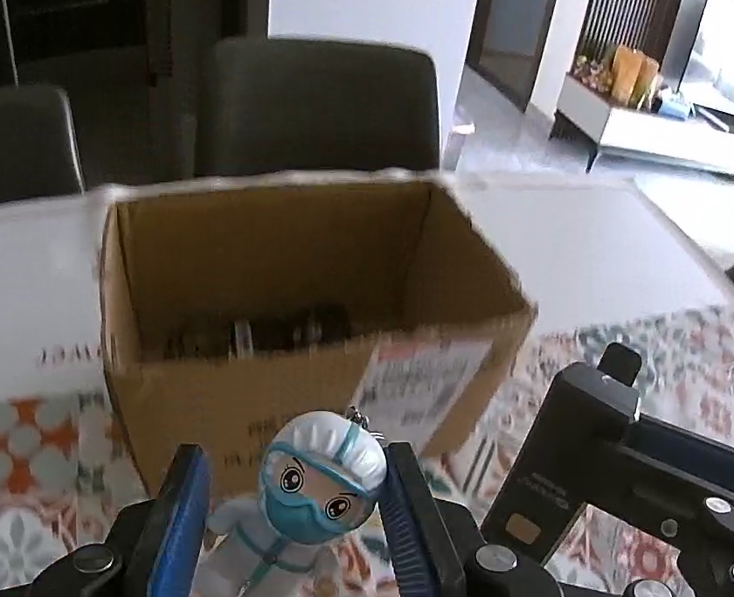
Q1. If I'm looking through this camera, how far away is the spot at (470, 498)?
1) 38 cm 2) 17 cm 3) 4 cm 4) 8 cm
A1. 1

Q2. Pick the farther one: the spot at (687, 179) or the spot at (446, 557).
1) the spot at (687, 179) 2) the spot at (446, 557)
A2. 1

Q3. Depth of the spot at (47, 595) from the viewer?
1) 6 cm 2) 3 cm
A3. 1

